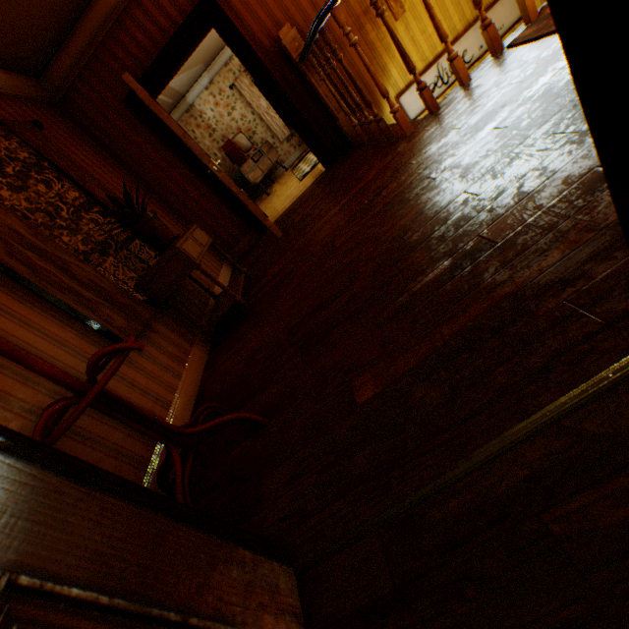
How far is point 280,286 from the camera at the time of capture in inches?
111

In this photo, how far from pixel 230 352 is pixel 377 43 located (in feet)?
14.8

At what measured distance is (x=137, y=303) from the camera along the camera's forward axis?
252 cm

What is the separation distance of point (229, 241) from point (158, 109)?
2.08 m

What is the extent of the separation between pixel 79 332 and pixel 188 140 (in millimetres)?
2537

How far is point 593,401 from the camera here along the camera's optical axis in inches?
28.5

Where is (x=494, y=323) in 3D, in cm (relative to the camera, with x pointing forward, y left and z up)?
(104, -60, -3)

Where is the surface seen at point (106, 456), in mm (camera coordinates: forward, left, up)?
(1681, 1111, -759)

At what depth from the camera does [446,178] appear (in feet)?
6.40

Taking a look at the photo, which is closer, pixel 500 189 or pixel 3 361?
pixel 500 189

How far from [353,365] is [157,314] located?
212 centimetres

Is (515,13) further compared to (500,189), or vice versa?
(515,13)

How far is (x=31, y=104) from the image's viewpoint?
11.7 feet

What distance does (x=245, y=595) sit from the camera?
78 cm

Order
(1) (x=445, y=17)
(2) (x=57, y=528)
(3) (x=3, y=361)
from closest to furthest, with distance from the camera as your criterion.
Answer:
(2) (x=57, y=528), (3) (x=3, y=361), (1) (x=445, y=17)

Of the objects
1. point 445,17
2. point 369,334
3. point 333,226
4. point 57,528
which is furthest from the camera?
point 445,17

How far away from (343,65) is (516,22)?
314cm

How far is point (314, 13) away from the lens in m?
3.98

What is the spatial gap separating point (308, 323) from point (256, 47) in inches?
163

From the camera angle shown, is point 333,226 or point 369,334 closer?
point 369,334

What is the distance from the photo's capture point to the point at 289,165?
9.91m

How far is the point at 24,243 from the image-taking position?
2045mm

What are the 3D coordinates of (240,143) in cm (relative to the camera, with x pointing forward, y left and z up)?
(820, 194, 445)
